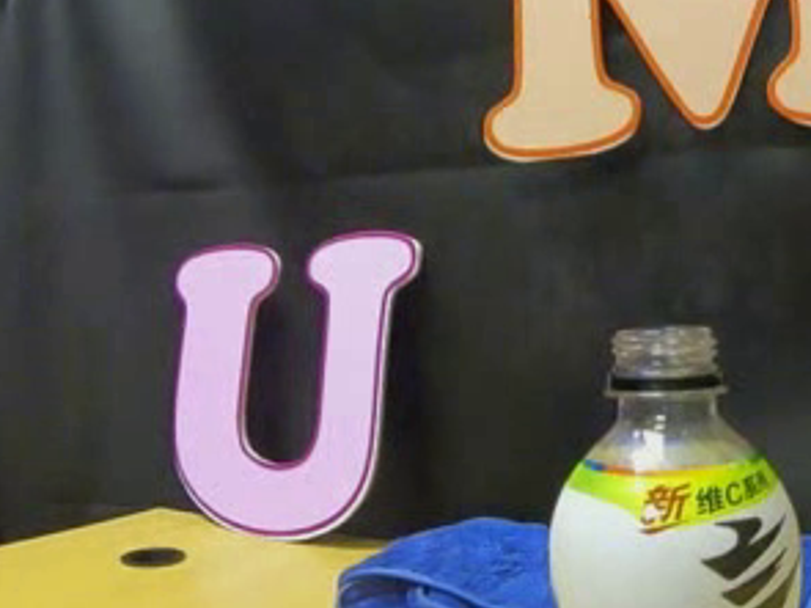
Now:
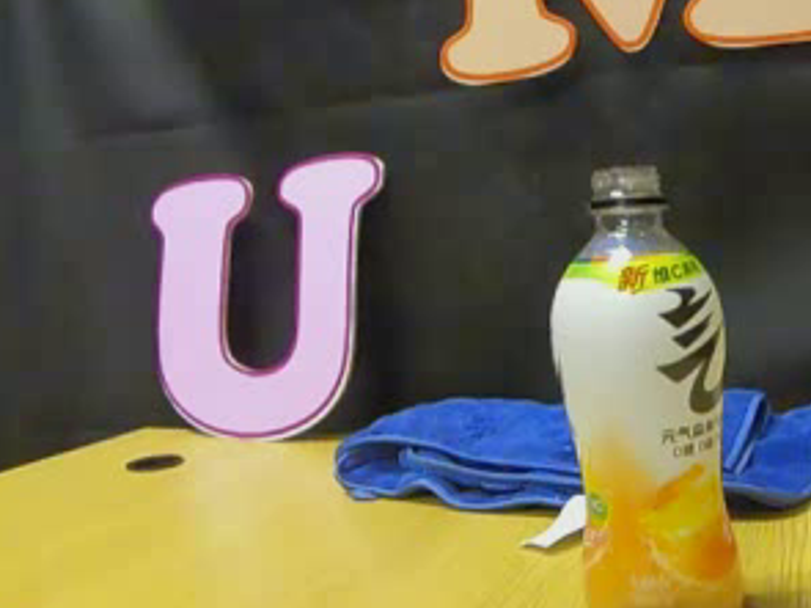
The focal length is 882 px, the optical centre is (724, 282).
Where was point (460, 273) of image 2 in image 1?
[503, 369]
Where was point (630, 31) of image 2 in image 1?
[705, 104]
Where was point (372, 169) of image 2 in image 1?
[409, 250]
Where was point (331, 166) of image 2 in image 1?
[365, 244]
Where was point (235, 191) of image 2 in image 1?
[262, 264]
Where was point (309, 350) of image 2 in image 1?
[331, 447]
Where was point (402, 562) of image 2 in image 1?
out of view
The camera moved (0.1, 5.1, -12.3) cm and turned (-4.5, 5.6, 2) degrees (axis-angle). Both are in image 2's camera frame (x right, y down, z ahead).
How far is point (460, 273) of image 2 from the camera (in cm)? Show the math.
In image 1: (503, 369)
Lens distortion: too large to triangulate
Estimated depth ≈ 87.4 cm
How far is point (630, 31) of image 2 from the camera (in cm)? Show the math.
In image 1: (705, 104)
Lens distortion: too large to triangulate
Estimated depth ≈ 80.9 cm
